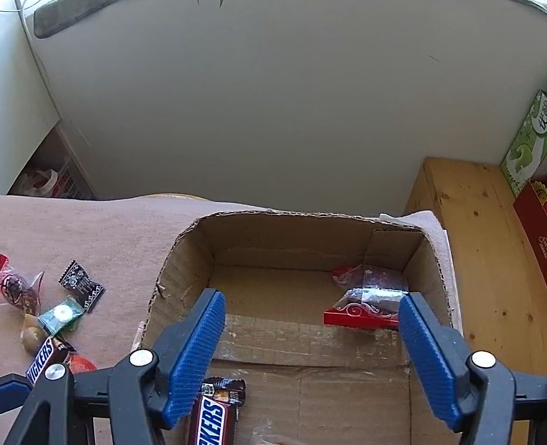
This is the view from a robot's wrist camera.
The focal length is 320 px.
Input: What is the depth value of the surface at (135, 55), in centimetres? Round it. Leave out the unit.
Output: 55
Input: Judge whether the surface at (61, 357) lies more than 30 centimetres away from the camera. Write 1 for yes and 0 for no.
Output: 0
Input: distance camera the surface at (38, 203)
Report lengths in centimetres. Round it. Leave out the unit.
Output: 33
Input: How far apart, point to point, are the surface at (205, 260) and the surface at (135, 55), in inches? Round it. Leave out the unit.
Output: 21
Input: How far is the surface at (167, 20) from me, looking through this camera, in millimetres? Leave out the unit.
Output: 483
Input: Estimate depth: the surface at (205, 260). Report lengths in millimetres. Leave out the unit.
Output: 241
